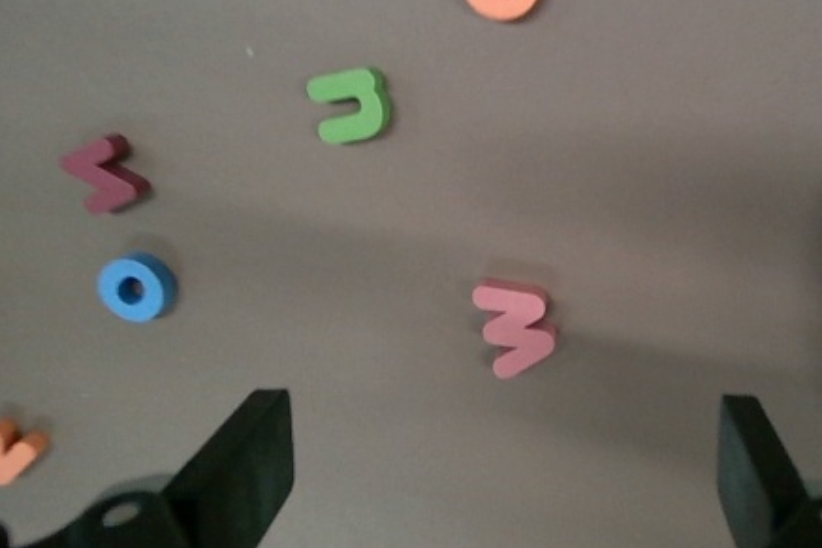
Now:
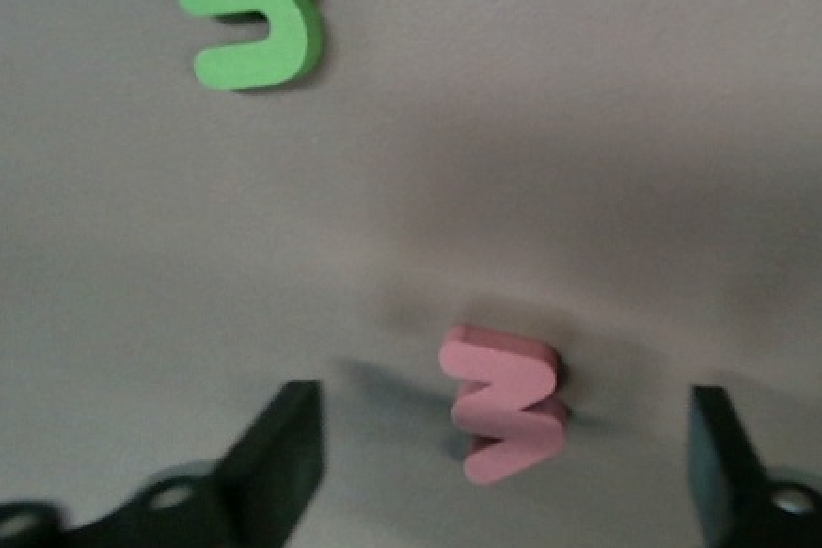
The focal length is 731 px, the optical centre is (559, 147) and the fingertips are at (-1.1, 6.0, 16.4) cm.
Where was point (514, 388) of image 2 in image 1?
[520, 314]
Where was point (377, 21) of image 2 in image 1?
[421, 97]
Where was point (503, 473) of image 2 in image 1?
[517, 370]
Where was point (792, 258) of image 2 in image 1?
[685, 223]
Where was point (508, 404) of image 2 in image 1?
[517, 324]
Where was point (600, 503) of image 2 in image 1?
[582, 388]
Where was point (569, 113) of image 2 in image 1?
[539, 144]
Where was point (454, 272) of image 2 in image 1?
[479, 243]
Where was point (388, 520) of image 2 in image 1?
[449, 408]
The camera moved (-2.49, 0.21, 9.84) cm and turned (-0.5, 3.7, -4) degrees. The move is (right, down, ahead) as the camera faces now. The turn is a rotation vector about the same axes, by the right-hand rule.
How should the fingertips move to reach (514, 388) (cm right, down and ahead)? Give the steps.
Same point in image 1: (520, 314)
Lens distortion: small
With the camera's turn undone = (520, 314) rotated by (0.5, -3.7, 4) degrees = (461, 304)
Parallax in y = 304 − 388 = -84 px
Pixels from centre = 304 − 147 = 157 px
Depth = (focal length × move down − pixels from centre × move ahead) / parallax = (731 × 0.21 − 157 × 9.84) / (-84) = (153.51 − 1544.88) / (-84) = -1391.37 / (-84) = 16.6 cm
Right of the camera = (x − centre x) × depth / focal length = (514 − 559) × 16.6 / 731 = -1.0 cm
Down from the camera = (y − centre y) × depth / focal length = (388 − 147) × 16.6 / 731 = 5.5 cm
Offset = (right, down, depth) − fingertips = (-1.0, 5.5, 16.6) − (-1.1, 6.0, 16.4) = (0.1, -0.5, 0.2) cm
Between the fingers? yes
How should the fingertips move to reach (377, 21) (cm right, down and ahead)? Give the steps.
Same point in image 1: (421, 97)
Lens distortion: small
With the camera's turn undone = (421, 97) rotated by (0.5, -3.7, 4) degrees = (375, 79)
Parallax in y = 79 − 21 = 58 px
Pixels from centre = 79 − 147 = -68 px
Depth = (focal length × move down − pixels from centre × move ahead) / parallax = (731 × 0.21 − (-68) × 9.84) / 58 = (153.51 − (-669.12)) / 58 = 822.63 / 58 = 14.2 cm
Right of the camera = (x − centre x) × depth / focal length = (377 − 559) × 14.2 / 731 = -3.5 cm
Down from the camera = (y − centre y) × depth / focal length = (21 − 147) × 14.2 / 731 = -2.4 cm
Offset = (right, down, depth) − fingertips = (-3.5, -2.4, 14.2) − (-1.1, 6.0, 16.4) = (-2.4, -8.4, -2.2) cm
Between the fingers? no
